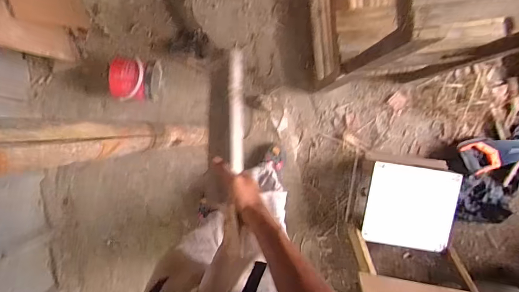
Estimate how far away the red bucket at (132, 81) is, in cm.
127.3
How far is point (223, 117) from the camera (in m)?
0.62
